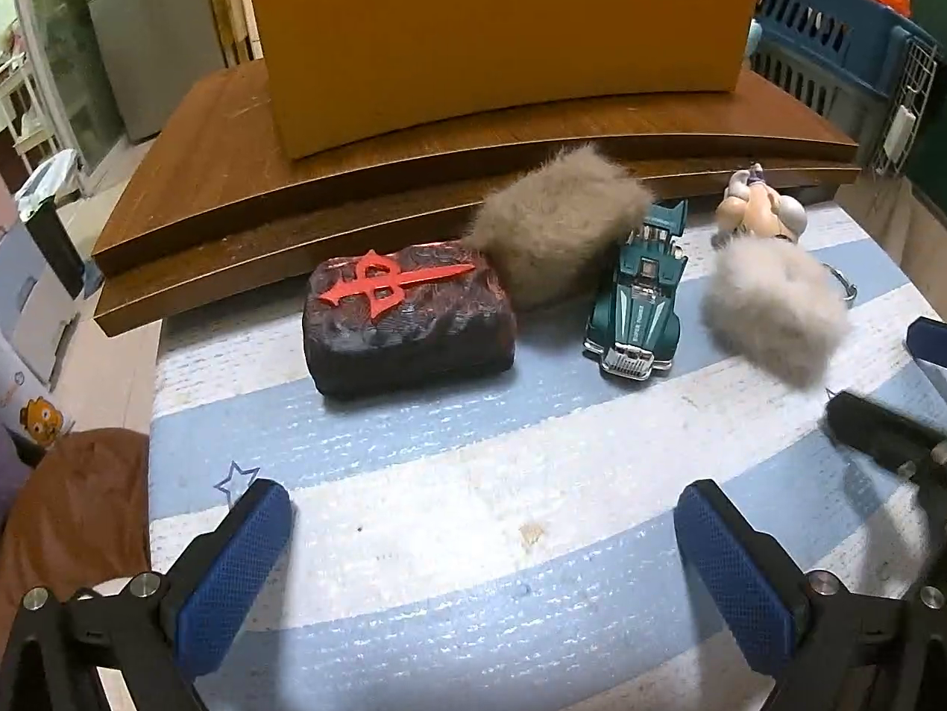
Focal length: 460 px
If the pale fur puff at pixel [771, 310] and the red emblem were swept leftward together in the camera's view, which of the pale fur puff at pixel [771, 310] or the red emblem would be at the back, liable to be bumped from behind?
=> the pale fur puff
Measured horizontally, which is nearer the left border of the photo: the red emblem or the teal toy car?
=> the red emblem
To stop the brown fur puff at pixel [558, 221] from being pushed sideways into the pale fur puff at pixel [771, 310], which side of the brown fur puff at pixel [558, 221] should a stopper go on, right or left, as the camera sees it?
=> right
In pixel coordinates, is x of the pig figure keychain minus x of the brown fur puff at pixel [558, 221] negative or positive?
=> positive
